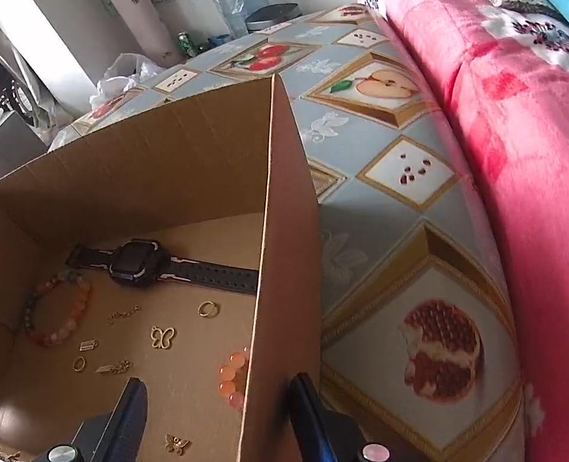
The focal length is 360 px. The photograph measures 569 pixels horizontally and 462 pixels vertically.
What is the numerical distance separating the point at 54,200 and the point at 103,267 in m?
0.081

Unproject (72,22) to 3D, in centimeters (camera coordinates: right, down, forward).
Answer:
(-100.0, -116.0, 141.9)

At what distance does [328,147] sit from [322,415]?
0.873 ft

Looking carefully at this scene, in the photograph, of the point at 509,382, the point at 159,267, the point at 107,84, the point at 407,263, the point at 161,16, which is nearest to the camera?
the point at 509,382

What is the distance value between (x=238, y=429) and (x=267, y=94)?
211 millimetres

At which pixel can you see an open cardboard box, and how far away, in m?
(283,262), 0.145 m

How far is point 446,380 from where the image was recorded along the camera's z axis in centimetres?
17.4

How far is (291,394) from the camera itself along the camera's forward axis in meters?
0.106

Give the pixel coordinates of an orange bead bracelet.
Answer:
(233,380)

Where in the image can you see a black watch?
[136,259]

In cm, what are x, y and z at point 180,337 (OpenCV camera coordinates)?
(-7.1, 7.3, 23.2)

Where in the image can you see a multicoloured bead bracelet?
[60, 309]

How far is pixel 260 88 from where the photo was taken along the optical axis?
0.749 feet

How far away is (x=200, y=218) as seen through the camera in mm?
299

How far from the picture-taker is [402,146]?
0.296 metres

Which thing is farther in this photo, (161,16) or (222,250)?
(161,16)

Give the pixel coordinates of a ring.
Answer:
(208, 309)

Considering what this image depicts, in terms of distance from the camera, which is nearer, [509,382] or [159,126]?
[509,382]

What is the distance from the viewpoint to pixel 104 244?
0.315 m

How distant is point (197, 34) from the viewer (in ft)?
6.290

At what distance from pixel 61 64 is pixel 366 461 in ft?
6.641

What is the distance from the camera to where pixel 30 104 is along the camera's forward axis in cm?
159.0

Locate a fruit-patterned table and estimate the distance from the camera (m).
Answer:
[395,238], 0.242 m
